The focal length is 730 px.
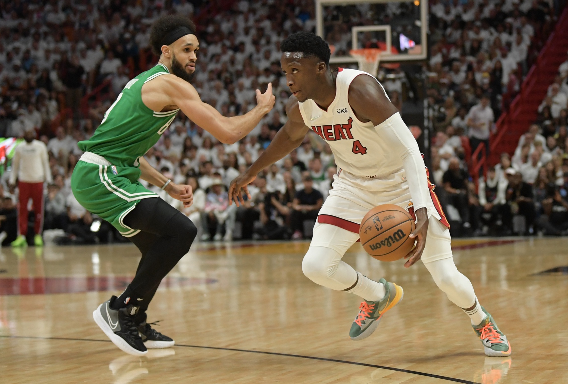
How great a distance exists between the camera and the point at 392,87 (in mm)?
13227

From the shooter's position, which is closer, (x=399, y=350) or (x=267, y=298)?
(x=399, y=350)

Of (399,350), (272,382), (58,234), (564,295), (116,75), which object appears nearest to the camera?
(272,382)

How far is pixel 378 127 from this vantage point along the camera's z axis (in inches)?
161

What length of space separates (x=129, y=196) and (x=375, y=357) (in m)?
1.77

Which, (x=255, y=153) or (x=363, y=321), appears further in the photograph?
(x=255, y=153)

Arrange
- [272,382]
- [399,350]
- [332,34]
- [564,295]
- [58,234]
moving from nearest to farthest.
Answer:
[272,382] → [399,350] → [564,295] → [332,34] → [58,234]

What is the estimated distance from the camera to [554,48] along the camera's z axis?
18688mm

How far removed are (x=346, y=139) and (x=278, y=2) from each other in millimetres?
17299

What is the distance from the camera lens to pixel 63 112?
18.8 meters

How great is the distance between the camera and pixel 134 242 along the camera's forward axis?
4.91 m

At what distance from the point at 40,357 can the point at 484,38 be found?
15.6 metres

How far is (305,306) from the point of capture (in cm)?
621

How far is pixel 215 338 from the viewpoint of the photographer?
195 inches

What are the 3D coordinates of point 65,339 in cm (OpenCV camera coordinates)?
(-151, 102, 503)

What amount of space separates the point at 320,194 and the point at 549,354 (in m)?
9.84

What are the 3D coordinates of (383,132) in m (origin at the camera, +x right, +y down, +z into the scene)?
(0.56, -0.33, 4.08)

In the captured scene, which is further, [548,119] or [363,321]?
[548,119]

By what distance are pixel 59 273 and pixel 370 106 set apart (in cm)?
640

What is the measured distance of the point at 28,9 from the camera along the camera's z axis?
2198cm

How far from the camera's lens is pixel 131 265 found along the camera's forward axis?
397 inches

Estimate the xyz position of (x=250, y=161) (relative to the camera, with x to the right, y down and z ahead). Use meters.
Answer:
(-0.72, -0.64, 15.32)

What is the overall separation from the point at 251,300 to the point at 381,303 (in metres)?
2.06
